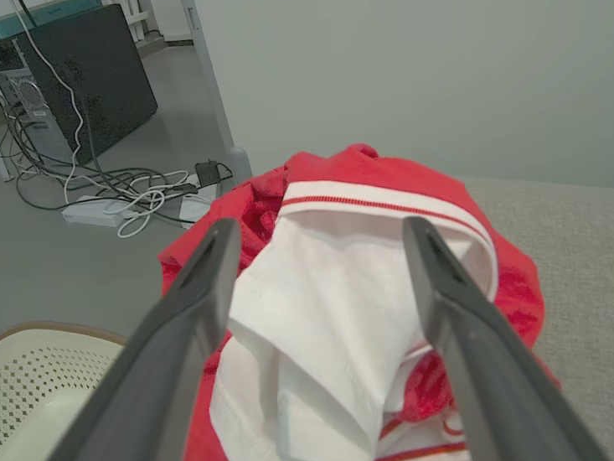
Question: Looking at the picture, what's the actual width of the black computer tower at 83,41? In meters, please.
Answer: 0.410 m

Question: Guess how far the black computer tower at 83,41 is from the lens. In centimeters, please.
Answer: 119.2 cm

